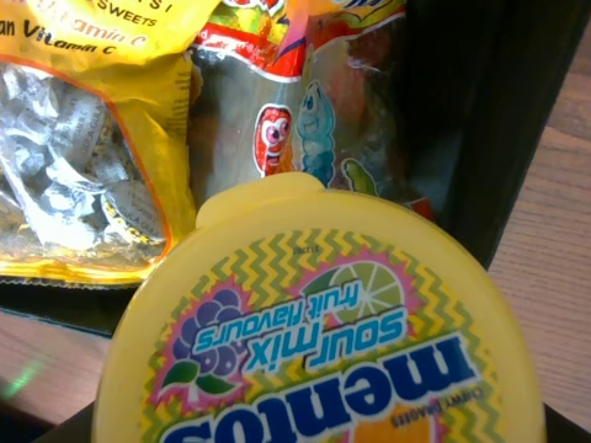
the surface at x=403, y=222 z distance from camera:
6.7 centimetres
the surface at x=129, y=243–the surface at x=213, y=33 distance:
7.3 centimetres
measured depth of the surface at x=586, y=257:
16.6 centimetres
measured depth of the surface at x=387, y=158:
12.6 centimetres
